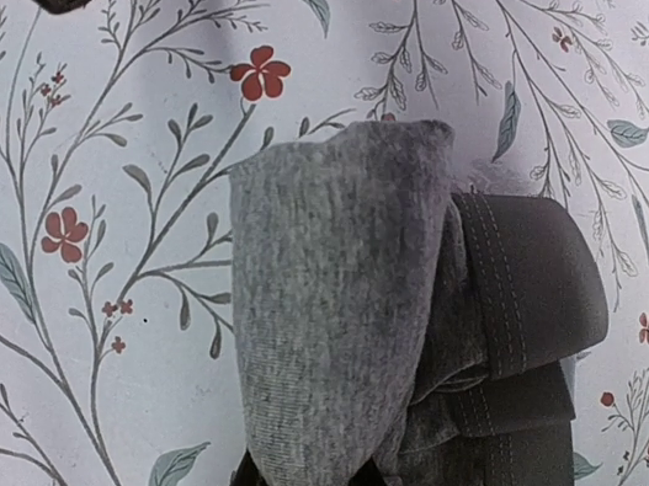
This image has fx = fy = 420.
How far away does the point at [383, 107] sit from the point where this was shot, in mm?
Looks like 128 millimetres.

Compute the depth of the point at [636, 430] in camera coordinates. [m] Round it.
I'd say 0.13 metres.

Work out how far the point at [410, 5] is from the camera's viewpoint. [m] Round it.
Around 0.14 metres.

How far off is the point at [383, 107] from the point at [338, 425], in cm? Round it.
~10 centimetres

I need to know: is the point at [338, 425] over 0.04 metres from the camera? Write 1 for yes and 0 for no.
1

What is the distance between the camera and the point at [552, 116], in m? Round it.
Roughly 0.14 metres from the viewpoint.

